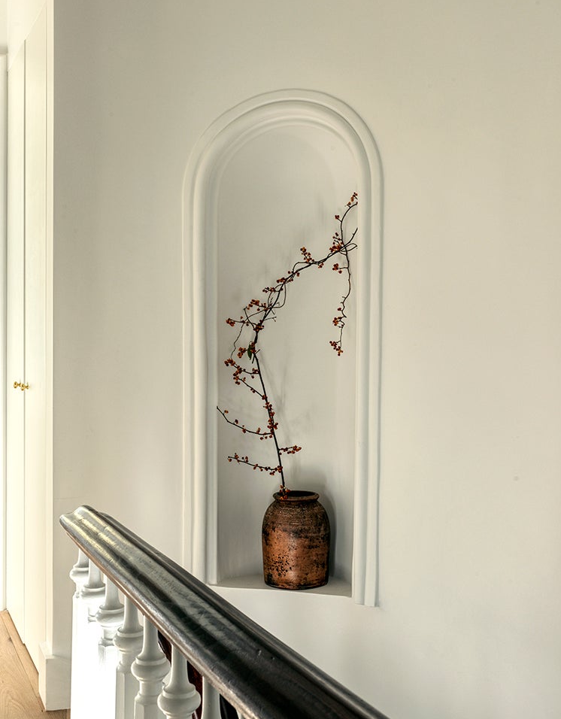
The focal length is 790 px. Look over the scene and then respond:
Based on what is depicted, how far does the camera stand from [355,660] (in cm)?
280

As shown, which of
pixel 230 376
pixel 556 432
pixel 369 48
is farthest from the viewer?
pixel 230 376

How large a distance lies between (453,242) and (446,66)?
1.83 ft

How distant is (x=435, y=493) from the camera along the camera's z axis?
2.55 m

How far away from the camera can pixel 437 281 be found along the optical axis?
2533mm

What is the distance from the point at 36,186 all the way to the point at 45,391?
0.89 metres

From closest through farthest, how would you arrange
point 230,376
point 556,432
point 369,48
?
1. point 556,432
2. point 369,48
3. point 230,376

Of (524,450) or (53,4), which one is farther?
(53,4)

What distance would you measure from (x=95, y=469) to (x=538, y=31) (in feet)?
6.94

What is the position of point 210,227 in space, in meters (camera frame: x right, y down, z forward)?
(-0.27, -0.50, 3.01)

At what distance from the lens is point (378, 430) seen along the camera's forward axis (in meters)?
2.72

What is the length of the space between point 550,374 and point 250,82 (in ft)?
5.03

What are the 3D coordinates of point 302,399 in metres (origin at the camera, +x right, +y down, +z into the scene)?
(0.09, 0.16, 3.23)

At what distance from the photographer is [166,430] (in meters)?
3.03

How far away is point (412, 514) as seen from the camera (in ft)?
8.61

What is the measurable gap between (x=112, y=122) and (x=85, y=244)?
1.55 ft

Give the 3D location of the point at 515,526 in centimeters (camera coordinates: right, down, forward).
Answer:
(69, 49, 232)

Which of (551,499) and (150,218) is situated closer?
(551,499)

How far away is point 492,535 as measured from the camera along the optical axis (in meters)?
2.38

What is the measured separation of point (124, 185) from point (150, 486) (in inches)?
45.5

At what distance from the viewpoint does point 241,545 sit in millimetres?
3233

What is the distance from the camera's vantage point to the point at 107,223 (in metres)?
2.99
